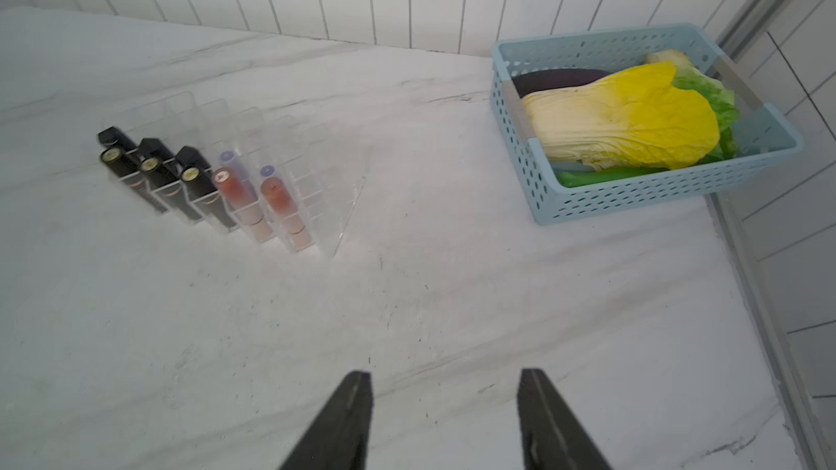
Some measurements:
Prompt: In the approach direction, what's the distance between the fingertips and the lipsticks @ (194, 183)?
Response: The lipsticks @ (194, 183): 0.216 m.

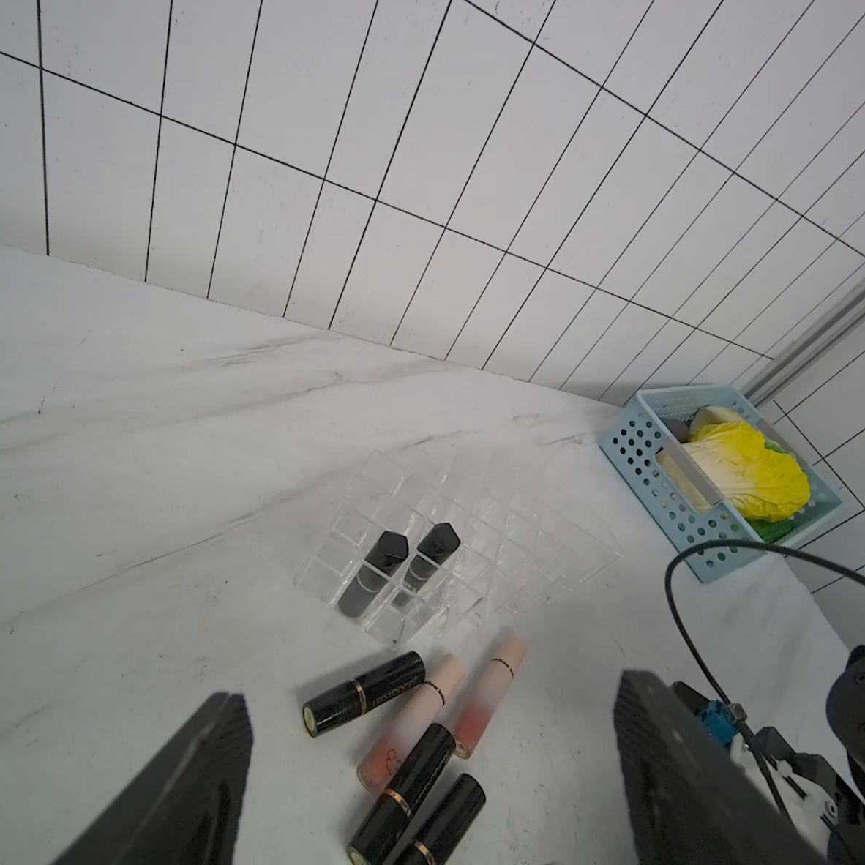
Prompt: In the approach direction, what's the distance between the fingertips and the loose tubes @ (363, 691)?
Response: The loose tubes @ (363, 691): 0.133 m.

